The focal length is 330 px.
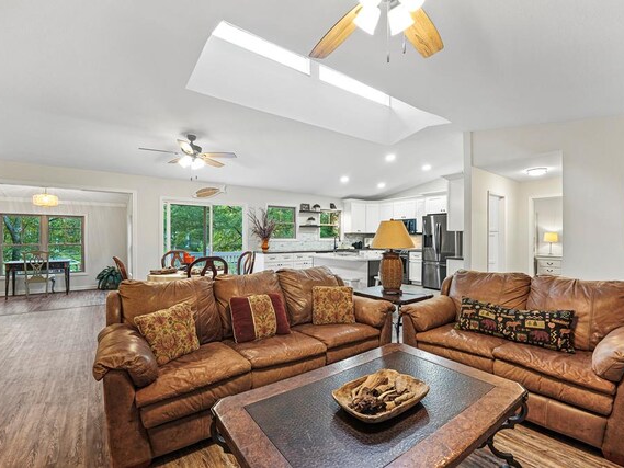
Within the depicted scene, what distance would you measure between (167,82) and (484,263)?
4.75 m

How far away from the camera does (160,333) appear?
214cm

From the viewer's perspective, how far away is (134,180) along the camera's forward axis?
20.5 feet

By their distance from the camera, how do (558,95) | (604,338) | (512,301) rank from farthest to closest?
1. (558,95)
2. (512,301)
3. (604,338)

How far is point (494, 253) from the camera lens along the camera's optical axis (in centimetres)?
579

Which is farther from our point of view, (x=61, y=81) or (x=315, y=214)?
(x=315, y=214)

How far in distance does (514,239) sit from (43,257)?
975 centimetres

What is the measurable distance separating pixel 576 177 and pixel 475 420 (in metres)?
3.64

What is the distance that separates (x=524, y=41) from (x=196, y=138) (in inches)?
157

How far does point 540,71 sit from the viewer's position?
9.21 ft

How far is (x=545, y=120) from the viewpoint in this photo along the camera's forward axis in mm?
3769

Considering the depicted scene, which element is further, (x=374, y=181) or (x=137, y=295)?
(x=374, y=181)

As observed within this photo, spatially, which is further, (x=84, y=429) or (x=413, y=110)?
(x=413, y=110)

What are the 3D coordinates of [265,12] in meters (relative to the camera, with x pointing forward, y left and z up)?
(2.37, 0.33, 1.59)

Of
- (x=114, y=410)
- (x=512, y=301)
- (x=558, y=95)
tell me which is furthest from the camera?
(x=558, y=95)

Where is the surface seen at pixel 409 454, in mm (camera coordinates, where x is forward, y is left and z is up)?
(1147, -345, -777)

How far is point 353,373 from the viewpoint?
1774mm

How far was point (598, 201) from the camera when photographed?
3557 millimetres

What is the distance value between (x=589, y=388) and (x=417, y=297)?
5.16 ft

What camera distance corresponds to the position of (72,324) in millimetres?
4743

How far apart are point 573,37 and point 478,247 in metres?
2.92

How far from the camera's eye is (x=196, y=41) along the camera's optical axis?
274 centimetres

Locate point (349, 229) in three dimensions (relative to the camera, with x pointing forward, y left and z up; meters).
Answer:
(8.88, -1.02, 0.12)
